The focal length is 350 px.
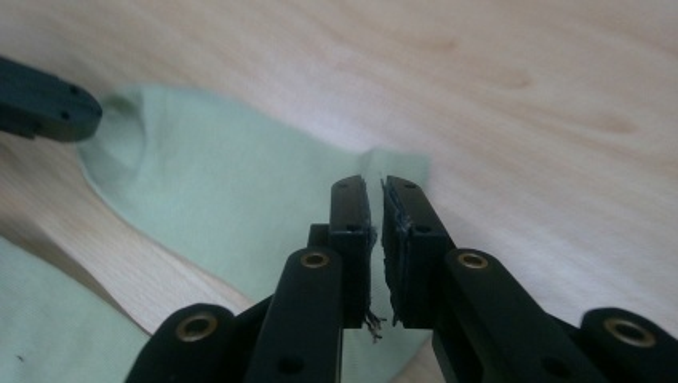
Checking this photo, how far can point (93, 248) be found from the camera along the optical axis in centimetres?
15.3

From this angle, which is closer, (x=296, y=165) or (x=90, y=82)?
(x=296, y=165)

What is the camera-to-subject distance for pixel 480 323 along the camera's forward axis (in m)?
0.056

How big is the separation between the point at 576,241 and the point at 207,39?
0.207 meters

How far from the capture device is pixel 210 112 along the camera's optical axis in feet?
0.571

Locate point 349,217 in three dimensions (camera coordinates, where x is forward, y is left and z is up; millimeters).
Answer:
(86, -3, -7)

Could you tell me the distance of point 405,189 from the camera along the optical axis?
4.02 inches

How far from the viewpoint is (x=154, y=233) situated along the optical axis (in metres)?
0.154

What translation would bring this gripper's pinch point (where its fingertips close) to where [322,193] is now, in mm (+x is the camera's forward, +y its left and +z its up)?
(40, 16, 5)

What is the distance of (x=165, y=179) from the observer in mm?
162

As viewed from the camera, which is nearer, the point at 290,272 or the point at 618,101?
the point at 290,272

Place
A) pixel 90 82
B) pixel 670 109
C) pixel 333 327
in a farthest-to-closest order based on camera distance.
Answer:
pixel 90 82 → pixel 670 109 → pixel 333 327

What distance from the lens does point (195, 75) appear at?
182 mm

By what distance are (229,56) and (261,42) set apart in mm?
19

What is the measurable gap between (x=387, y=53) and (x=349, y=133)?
0.168 feet

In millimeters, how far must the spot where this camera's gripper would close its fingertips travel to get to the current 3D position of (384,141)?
61

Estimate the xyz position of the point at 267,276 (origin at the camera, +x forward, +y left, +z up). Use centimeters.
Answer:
(14.4, 2.9, -3.6)

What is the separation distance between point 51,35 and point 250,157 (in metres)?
0.146

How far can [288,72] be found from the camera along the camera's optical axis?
180mm

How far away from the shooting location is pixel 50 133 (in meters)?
0.139

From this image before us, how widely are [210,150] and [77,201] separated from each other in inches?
2.57

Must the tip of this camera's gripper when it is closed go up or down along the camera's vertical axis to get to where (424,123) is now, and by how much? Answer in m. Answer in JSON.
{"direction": "up", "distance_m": 0.039}

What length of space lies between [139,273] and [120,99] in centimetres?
9.3

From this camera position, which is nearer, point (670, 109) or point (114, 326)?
point (114, 326)

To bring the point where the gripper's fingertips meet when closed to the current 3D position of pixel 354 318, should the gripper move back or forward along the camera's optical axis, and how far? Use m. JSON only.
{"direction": "back", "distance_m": 0.033}

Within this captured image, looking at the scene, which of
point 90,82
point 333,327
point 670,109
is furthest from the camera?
point 90,82

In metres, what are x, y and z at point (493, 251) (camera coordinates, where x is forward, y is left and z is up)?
(0.145, -0.065, -0.025)
